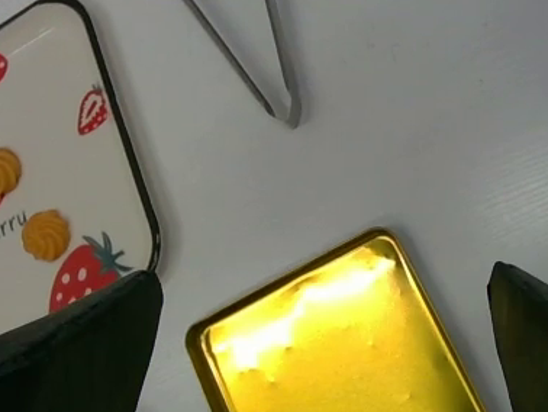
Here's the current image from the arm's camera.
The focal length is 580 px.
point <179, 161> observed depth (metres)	0.45
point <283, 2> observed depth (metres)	0.43
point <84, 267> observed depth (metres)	0.47
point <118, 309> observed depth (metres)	0.13
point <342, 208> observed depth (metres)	0.39
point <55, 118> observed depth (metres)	0.50
